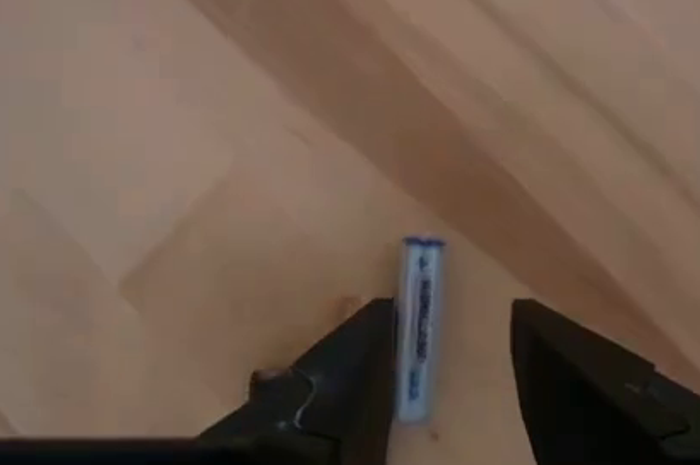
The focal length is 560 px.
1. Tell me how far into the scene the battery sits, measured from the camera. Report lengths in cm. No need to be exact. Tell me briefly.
13 centimetres or so.
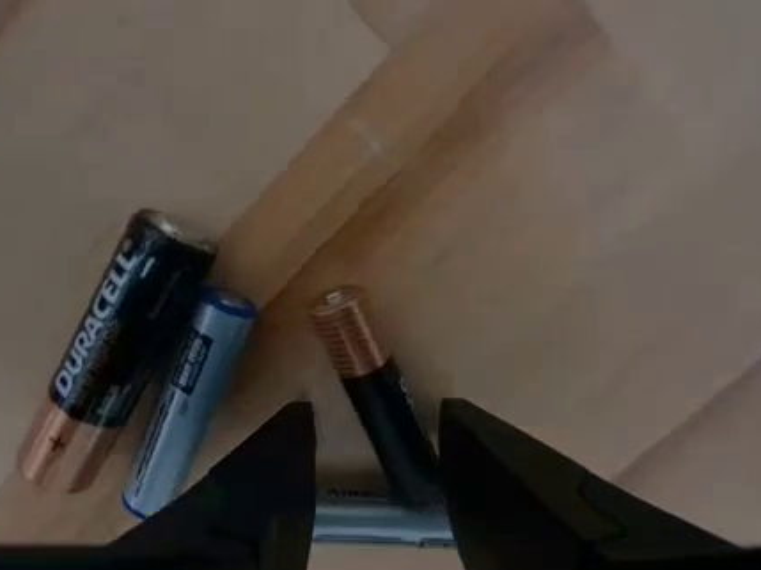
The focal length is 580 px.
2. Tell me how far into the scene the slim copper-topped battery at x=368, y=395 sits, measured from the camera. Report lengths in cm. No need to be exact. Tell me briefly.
10 centimetres or so.
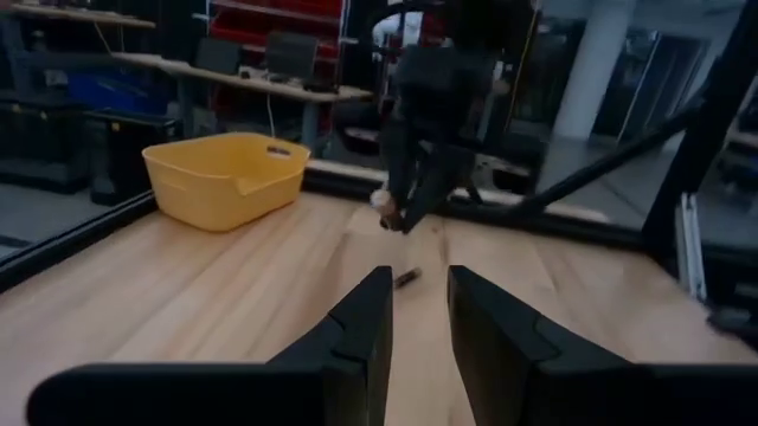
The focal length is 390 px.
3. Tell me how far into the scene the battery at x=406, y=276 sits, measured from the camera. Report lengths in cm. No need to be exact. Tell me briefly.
44 centimetres or so.
